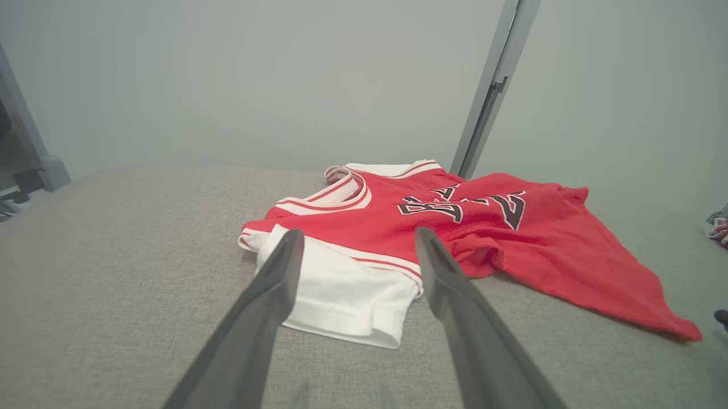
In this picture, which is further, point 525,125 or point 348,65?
point 525,125

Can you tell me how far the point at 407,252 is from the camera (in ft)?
0.816

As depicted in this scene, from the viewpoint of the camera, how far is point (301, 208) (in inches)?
10.66

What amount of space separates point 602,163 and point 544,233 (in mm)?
651

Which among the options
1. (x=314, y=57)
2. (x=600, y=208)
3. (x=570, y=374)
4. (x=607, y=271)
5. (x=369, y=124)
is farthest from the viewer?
(x=369, y=124)

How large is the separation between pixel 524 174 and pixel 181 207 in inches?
30.84

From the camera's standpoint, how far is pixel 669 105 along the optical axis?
0.656 m

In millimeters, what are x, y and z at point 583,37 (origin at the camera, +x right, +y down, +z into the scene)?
(466, -386, 566)

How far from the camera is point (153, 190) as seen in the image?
0.318 meters

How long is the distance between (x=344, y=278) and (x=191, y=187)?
249mm

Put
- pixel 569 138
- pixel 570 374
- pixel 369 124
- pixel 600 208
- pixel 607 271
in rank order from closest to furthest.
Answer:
pixel 570 374 < pixel 607 271 < pixel 600 208 < pixel 369 124 < pixel 569 138

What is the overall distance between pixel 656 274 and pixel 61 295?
51.4 cm

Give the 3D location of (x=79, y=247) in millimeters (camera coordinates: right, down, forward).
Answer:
(-245, 25, 230)

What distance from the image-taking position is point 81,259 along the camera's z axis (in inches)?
8.60

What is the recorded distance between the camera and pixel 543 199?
33.4cm

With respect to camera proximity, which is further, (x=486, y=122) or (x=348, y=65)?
(x=486, y=122)

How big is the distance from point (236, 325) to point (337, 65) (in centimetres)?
59.8

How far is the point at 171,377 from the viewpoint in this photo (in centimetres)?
15.6

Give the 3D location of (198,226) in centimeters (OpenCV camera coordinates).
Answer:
(-15.8, 0.8, 26.6)

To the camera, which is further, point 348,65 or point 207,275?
point 348,65

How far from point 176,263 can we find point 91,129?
0.601 m

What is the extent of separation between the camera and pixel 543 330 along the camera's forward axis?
210 mm

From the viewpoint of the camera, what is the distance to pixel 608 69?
1.982 feet
